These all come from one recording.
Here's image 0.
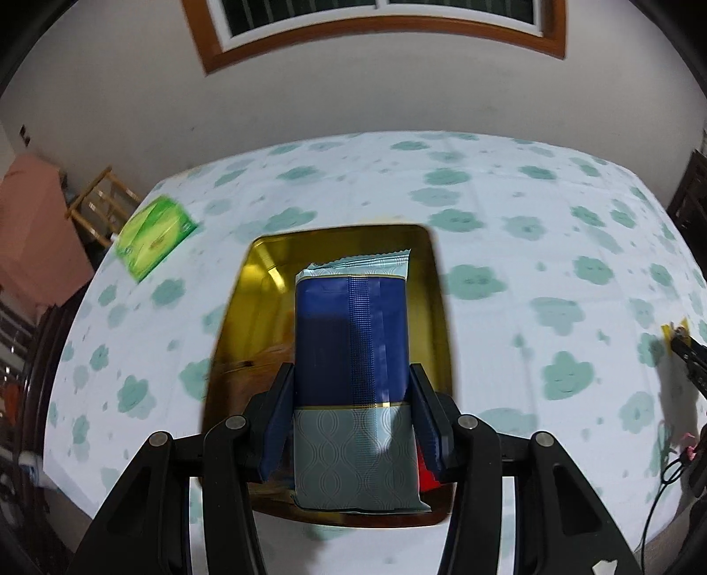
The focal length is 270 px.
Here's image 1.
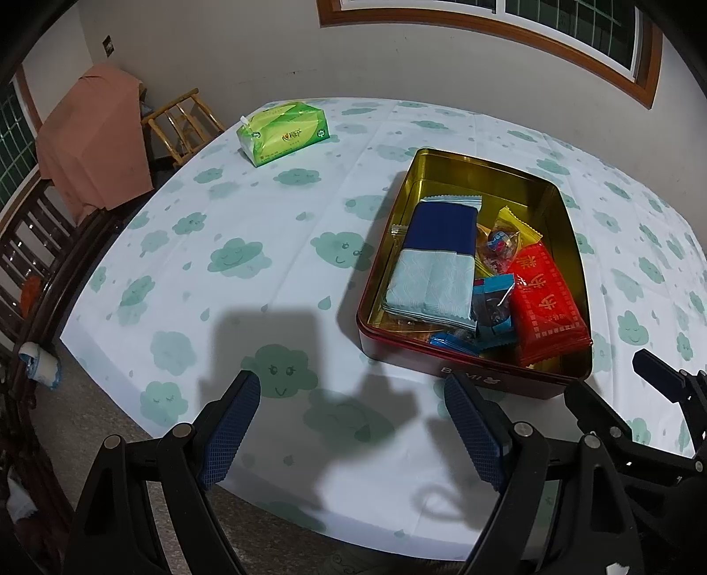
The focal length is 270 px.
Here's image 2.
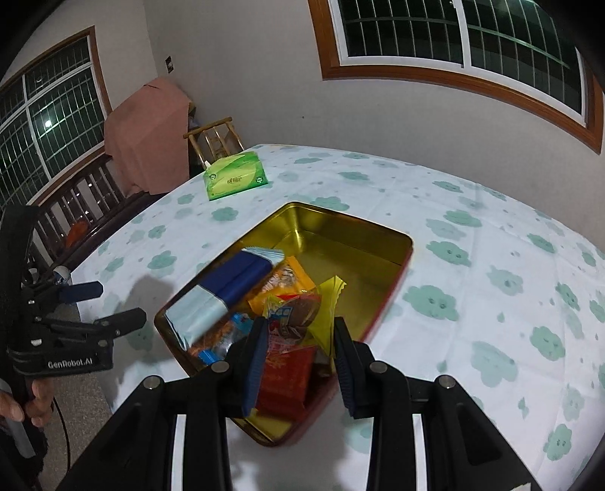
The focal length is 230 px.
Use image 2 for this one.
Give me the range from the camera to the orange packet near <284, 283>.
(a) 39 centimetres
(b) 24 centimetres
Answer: b
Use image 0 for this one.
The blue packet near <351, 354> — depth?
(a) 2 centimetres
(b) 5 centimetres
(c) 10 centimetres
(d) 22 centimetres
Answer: c
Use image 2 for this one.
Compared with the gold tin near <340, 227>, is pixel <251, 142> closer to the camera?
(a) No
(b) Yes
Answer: a
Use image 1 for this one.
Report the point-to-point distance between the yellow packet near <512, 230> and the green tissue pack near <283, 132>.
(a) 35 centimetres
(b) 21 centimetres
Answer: a
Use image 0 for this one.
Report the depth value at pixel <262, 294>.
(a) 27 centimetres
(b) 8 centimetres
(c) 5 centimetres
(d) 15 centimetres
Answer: a
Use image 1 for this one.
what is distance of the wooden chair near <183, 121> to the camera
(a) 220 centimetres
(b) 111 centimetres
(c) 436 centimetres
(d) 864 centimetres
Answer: b
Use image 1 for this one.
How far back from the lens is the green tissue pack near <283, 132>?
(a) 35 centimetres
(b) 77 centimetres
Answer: a
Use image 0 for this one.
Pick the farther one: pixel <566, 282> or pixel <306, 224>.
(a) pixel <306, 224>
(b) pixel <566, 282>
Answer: a
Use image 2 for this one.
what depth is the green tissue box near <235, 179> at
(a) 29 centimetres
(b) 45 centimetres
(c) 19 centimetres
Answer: b
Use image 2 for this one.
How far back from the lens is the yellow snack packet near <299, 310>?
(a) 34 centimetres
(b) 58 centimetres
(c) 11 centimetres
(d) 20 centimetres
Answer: c
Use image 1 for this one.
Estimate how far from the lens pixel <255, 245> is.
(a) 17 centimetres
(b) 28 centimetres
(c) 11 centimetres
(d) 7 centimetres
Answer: b
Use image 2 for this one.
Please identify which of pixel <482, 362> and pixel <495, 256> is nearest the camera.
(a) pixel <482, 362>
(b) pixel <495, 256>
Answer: a
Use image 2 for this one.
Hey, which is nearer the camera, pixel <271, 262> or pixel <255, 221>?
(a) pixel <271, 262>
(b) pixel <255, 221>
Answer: a
